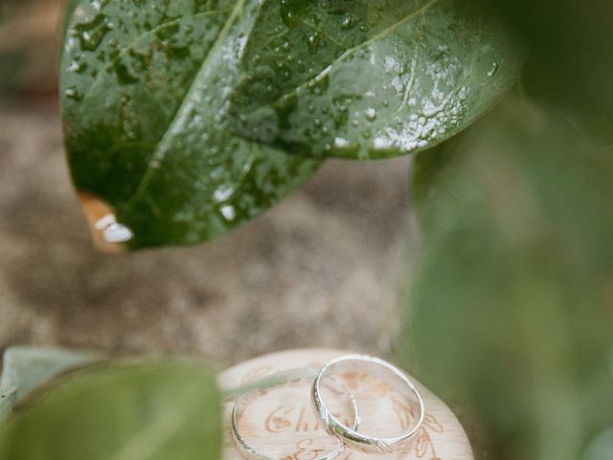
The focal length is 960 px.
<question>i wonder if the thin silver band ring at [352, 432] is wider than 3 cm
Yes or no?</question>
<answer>No</answer>
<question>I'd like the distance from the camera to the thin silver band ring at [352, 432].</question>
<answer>Approximately 169 mm</answer>
